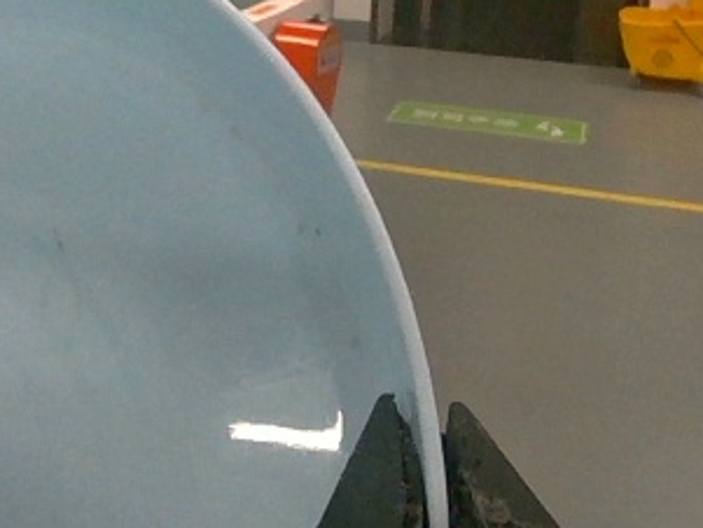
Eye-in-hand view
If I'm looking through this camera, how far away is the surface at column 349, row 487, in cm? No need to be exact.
Its depth is about 8 centimeters.
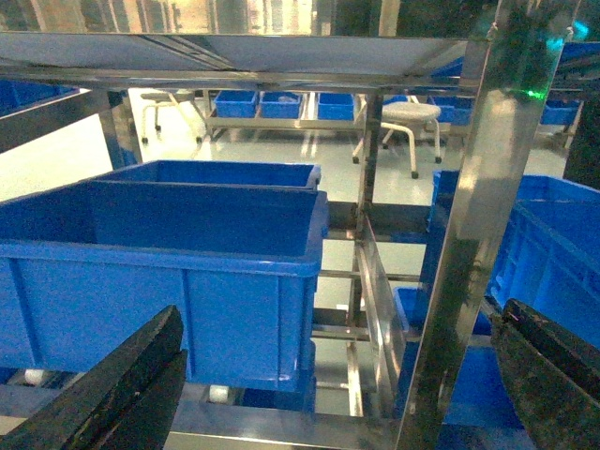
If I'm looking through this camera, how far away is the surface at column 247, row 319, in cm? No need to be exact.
Its depth is about 40 centimeters.
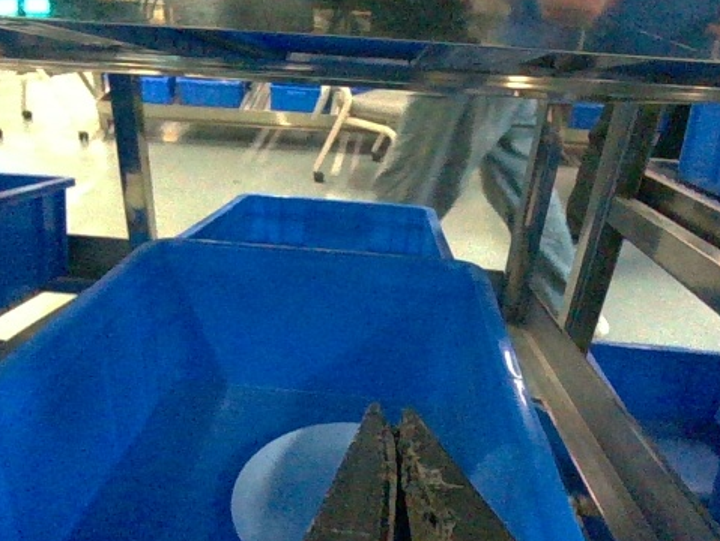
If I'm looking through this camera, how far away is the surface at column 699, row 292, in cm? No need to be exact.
Its depth is about 68 centimeters.
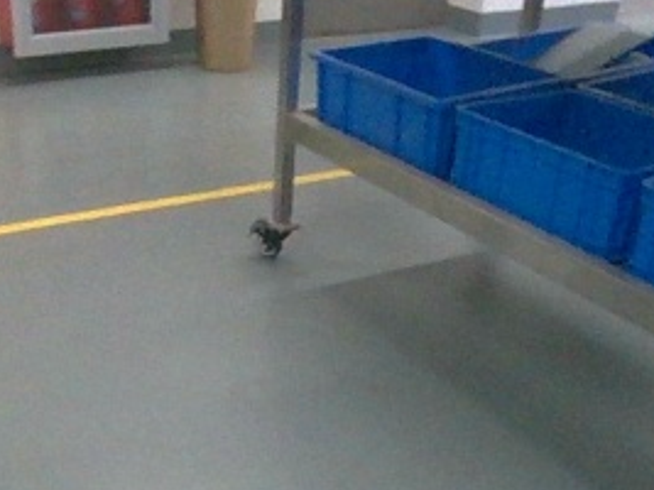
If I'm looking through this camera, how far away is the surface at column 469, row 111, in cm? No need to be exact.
Its depth is about 200 centimeters.
